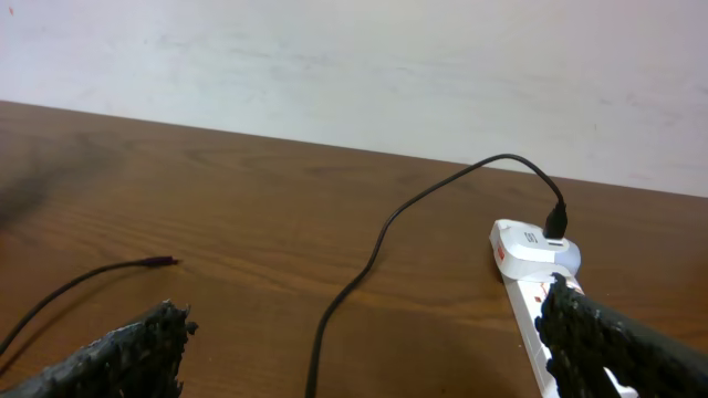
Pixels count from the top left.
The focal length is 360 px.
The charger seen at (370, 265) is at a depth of 361 mm.
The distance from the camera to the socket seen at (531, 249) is 316 mm.
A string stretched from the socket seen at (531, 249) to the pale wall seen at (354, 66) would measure 369 mm.
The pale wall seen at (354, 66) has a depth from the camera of 545 mm.
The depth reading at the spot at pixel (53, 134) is 578 mm.
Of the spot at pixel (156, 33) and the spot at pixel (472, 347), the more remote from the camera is the spot at pixel (156, 33).
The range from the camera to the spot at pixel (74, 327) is 277 mm.
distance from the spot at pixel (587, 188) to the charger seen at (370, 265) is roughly 409 mm
